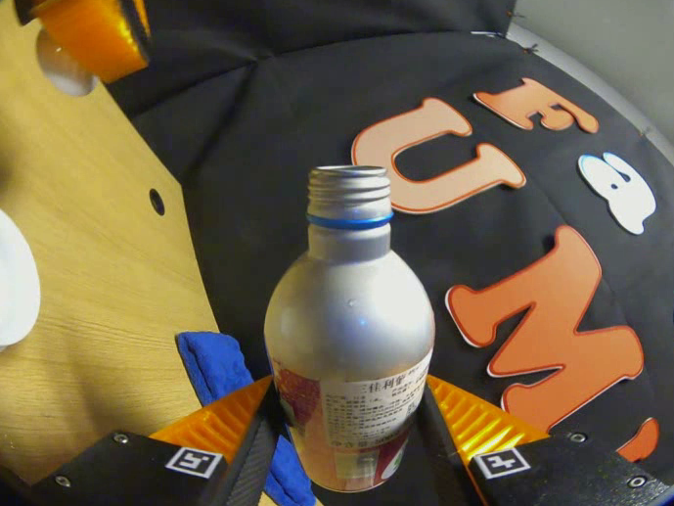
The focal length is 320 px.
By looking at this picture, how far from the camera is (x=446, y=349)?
0.474 meters

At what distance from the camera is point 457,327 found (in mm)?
480

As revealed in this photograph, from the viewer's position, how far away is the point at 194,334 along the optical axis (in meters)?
0.407

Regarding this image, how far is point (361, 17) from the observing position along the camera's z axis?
2.585ft

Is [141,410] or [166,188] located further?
[166,188]

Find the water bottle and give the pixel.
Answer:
(350, 333)

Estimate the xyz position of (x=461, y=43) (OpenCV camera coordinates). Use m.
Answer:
(0.500, -0.966, 0.937)

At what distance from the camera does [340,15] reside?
2.468ft

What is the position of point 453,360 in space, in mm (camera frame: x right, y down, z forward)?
(189, 201, 464)

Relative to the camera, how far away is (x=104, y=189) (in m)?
0.382

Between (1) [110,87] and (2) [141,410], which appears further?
(1) [110,87]

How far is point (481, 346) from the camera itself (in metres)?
0.457

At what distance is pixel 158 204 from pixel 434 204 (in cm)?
56.8

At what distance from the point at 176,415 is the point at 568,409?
1.969 feet

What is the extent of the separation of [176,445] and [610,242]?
0.789 m

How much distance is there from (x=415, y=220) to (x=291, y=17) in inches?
31.63

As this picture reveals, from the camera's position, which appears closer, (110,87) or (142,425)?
(142,425)

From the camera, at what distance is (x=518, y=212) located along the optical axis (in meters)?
0.550
